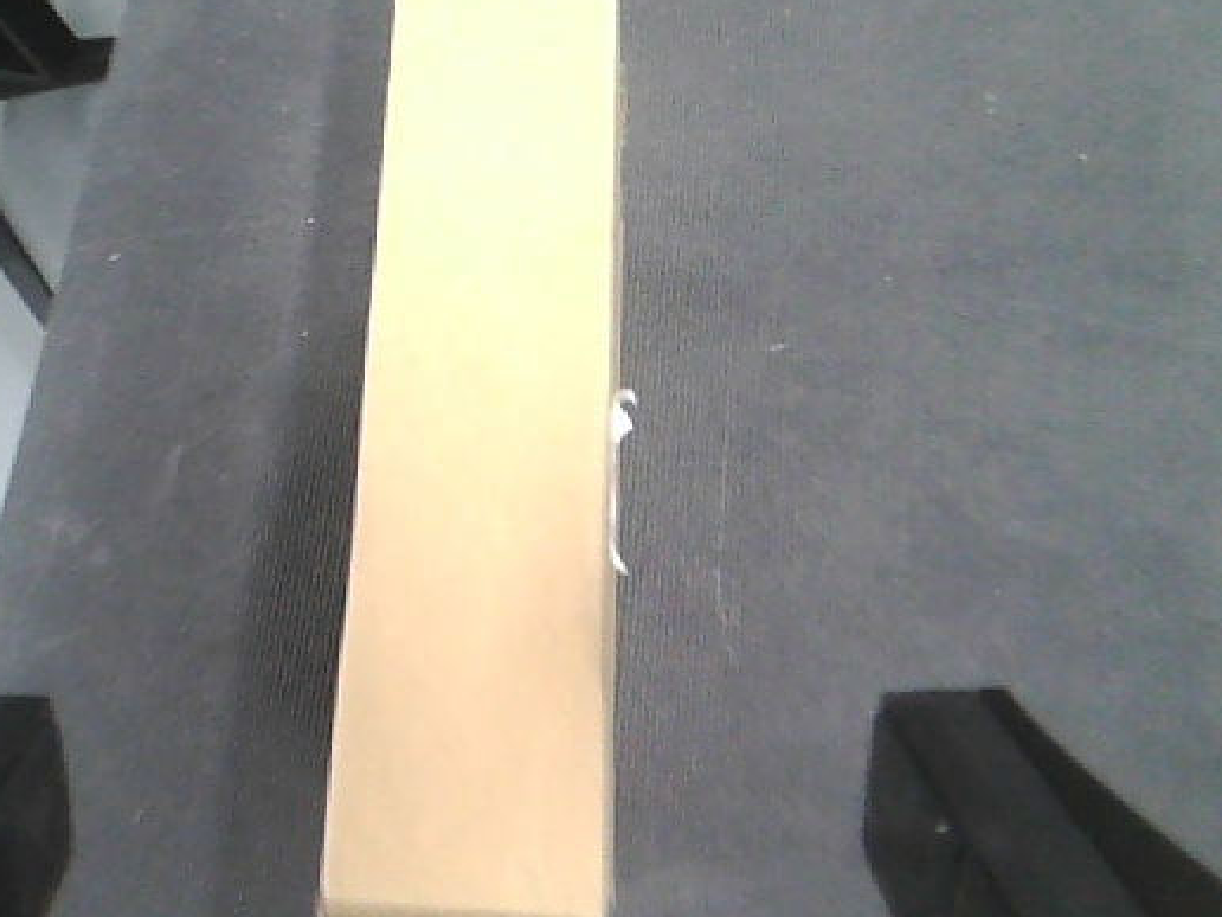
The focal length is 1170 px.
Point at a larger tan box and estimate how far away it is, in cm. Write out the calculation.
Pixel: (472, 726)
Edges: (363, 426), (607, 431)
Size in pixels = √((607 − 363)² + (431 − 426)²) = 244 px
Physical size ≈ 4.5 cm
Depth = focal length × physical size ÷ size in pixels = 1170 × 4.5 ÷ 244 = 21.6 cm
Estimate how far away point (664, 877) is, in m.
0.34
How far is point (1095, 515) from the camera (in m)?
0.36
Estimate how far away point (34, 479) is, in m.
0.40
